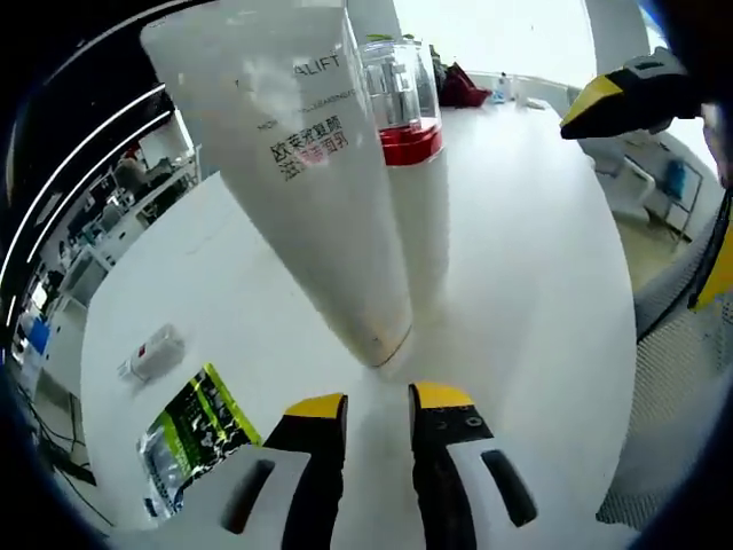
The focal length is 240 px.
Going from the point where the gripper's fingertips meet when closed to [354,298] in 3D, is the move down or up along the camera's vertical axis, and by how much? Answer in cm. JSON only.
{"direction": "up", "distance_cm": 4.3}

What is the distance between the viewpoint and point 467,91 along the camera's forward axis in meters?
0.676

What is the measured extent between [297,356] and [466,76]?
1105mm

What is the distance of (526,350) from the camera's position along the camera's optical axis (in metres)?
0.138

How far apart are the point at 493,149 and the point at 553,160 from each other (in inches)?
4.96

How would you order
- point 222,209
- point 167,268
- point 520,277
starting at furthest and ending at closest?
point 222,209, point 167,268, point 520,277

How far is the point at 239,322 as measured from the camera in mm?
208

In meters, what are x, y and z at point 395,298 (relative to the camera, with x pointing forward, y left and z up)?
(0.099, -0.010, -0.009)

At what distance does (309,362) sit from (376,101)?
167mm

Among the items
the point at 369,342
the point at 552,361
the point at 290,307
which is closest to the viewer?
the point at 369,342

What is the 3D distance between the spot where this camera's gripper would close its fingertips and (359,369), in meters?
0.037

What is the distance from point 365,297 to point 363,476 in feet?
0.369

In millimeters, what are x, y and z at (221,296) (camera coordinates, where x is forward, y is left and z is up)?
(241, 174, -23)

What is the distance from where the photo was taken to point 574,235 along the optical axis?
7.70 inches

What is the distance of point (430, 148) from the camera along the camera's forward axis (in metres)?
0.086

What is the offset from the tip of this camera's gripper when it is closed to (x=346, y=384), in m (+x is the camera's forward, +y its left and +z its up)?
(0.028, 0.015, -0.023)

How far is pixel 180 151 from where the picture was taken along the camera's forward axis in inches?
124.32

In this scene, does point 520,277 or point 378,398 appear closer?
point 378,398

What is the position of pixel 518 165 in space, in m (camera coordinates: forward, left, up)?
(0.322, -0.243, 0.184)

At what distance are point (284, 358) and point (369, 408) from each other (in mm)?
78

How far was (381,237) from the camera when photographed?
0.249 feet

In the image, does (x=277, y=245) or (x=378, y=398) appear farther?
(x=378, y=398)

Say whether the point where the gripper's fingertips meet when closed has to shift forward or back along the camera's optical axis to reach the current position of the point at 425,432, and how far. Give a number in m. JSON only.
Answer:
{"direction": "back", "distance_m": 0.062}

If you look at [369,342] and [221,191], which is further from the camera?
[221,191]

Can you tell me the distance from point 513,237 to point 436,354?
14.6 cm

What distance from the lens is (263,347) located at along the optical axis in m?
0.184

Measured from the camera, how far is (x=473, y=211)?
25.2 cm
